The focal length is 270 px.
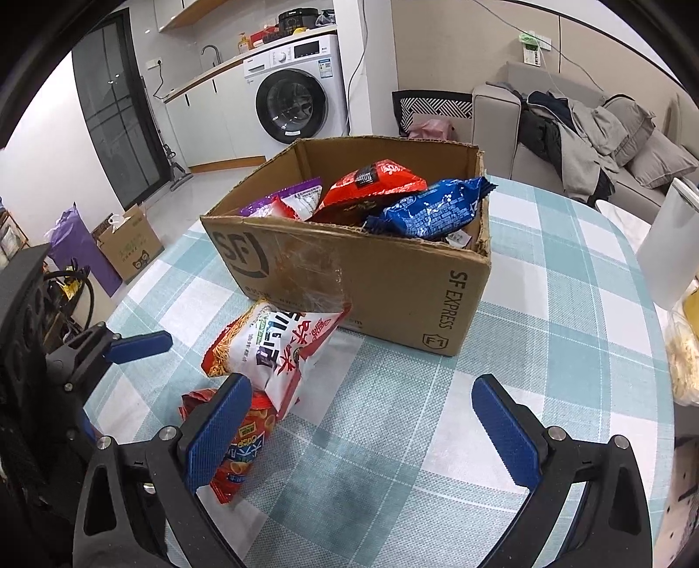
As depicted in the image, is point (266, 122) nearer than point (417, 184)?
No

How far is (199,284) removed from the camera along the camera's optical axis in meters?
0.277

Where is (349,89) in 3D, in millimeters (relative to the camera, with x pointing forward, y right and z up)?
(1048, -67, 1085)

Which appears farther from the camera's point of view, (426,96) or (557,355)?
(426,96)

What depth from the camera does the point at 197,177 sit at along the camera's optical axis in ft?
6.314

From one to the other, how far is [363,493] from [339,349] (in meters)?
0.109

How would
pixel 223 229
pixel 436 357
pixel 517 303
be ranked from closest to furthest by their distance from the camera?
1. pixel 223 229
2. pixel 436 357
3. pixel 517 303

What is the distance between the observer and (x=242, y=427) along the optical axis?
0.444ft

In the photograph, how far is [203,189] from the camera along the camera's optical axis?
166.9cm

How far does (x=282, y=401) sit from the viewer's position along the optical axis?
5.75 inches

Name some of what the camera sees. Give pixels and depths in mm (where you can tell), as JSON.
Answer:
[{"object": "sofa", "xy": [537, 166], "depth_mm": 792}, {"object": "white container", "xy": [668, 244]}, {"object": "blue bag", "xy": [432, 209], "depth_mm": 123}, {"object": "washing machine", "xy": [297, 91], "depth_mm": 1144}, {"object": "brown SF cardboard box", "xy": [393, 279], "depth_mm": 143}, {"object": "purple bag", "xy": [288, 201]}]

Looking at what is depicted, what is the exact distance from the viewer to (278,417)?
0.474ft

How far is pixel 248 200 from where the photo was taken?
0.213 meters

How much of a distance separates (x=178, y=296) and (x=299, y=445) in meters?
0.236

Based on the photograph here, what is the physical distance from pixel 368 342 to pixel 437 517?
0.139m

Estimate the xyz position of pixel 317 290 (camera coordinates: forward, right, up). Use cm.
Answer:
(18.1, -3.1, 0.8)

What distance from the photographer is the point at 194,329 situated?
9.21 inches

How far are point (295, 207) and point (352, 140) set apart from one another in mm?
94
